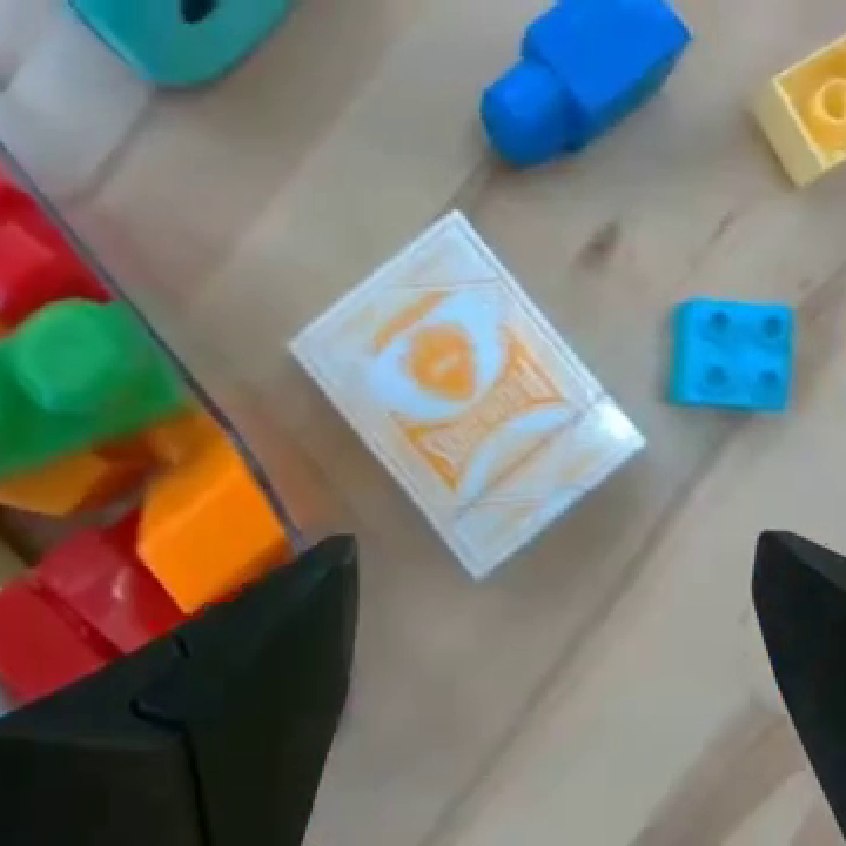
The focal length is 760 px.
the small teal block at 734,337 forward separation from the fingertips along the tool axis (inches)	5.0
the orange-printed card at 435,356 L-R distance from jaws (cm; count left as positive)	+2.8
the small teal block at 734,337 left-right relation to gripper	right
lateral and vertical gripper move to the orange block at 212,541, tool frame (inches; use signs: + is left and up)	[+3.0, -1.1]
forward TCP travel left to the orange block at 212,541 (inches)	2.3
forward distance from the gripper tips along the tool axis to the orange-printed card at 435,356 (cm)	12.4
